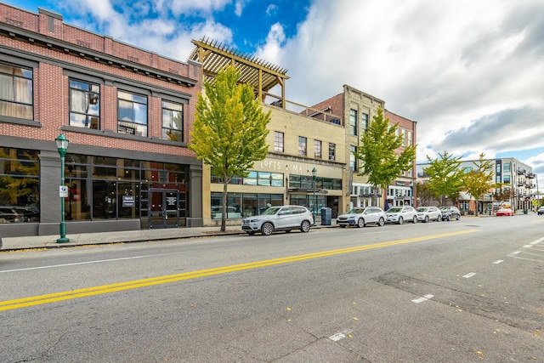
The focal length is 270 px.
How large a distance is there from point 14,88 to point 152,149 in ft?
22.3

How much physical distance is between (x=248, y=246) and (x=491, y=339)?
7865mm

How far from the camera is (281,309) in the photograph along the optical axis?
4.32 meters

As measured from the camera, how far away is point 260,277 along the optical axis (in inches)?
237

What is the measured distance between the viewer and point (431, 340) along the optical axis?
11.3 feet

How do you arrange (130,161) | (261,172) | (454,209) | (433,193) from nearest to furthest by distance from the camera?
(130,161) → (261,172) → (454,209) → (433,193)

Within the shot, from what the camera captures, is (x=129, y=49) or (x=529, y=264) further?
(x=129, y=49)

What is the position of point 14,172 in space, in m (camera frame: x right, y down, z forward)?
(-12.45, -0.45, 12.94)

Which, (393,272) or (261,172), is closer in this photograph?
(393,272)

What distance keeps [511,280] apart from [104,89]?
19232 mm

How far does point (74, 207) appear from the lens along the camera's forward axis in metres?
14.2

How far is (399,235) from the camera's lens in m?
14.4

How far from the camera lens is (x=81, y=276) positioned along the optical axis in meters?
6.10

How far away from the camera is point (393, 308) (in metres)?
4.43

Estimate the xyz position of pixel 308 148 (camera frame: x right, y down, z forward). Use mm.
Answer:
(3440, -3157, 25531)

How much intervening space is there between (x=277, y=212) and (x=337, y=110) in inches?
769

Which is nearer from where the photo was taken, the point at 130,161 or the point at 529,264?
the point at 529,264

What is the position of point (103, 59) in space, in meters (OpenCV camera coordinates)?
(-9.55, -6.93, 15.17)

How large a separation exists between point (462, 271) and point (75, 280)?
918 centimetres

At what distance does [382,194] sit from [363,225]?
1430 cm

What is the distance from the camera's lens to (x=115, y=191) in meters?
15.5

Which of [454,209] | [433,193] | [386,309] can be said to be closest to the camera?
[386,309]

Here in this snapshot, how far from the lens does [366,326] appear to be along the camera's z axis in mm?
3779
